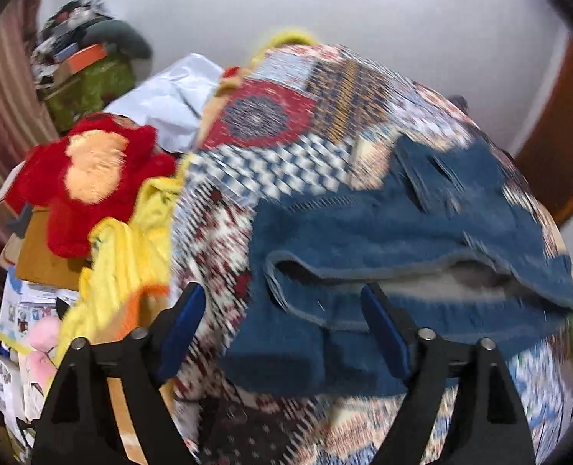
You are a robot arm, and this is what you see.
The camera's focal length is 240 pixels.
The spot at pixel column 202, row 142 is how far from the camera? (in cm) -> It's 33.3 cm away.
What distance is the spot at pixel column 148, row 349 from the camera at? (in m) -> Close to 0.064 m.
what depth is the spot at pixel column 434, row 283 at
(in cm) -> 20.3 cm or so.
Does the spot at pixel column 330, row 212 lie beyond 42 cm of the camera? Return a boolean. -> false
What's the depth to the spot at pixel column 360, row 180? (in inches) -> The spot at pixel column 360, row 180 sits about 11.9 in away.
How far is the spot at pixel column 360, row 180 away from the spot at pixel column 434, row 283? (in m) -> Just about 0.166 m.
